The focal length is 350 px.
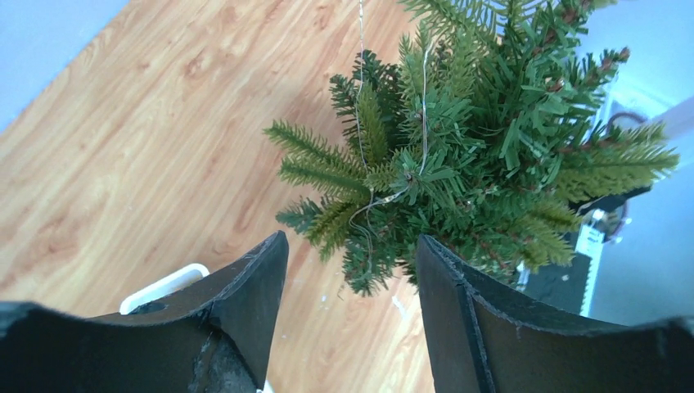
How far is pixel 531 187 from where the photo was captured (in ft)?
0.557

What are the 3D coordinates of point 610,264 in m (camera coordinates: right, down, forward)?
(0.420, 0.106, 0.572)

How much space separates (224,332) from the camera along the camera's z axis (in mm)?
74

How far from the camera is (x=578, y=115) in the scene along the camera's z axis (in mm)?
153

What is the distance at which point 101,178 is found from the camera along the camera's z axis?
479 millimetres

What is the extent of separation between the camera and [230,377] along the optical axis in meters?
0.078

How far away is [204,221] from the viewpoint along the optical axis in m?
0.486

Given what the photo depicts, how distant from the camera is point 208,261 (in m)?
0.472

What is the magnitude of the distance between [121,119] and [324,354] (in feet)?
1.435

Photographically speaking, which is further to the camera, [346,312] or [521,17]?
[346,312]

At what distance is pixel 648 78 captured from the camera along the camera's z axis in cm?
67.8

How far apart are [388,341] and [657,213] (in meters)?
0.535

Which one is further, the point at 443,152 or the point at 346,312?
the point at 346,312

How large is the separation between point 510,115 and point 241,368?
0.145 metres

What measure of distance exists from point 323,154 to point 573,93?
0.425 ft

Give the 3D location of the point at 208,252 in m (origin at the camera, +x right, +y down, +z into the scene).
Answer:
(-0.195, 0.071, 0.475)

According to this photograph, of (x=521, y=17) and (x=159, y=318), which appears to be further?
(x=521, y=17)
